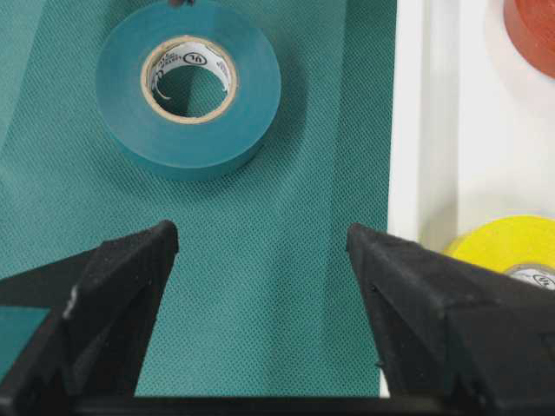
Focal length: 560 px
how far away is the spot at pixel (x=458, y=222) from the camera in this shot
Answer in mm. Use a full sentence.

The depth of the spot at pixel (x=458, y=222) is 235mm.

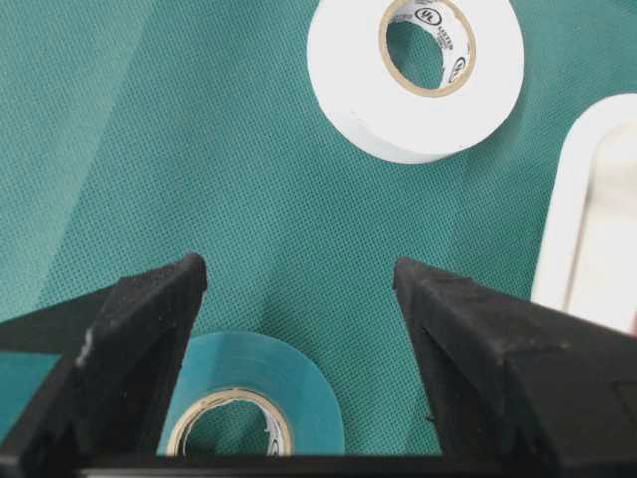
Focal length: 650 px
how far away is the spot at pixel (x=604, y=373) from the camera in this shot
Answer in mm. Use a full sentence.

The depth of the spot at pixel (x=604, y=373) is 83mm.

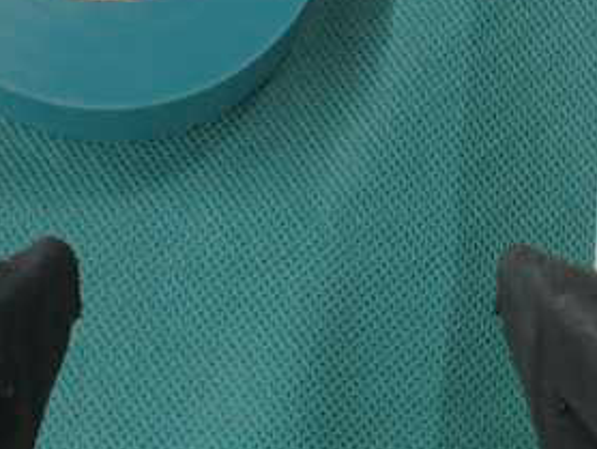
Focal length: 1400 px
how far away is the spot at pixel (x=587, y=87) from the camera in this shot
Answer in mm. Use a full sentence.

The depth of the spot at pixel (x=587, y=87) is 240mm.

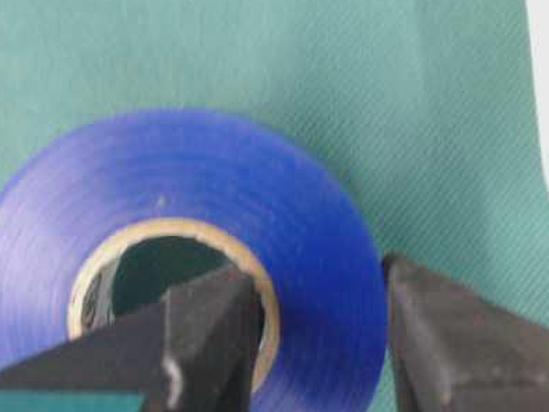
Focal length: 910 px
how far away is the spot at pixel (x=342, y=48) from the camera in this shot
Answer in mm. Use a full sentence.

The depth of the spot at pixel (x=342, y=48) is 194mm.

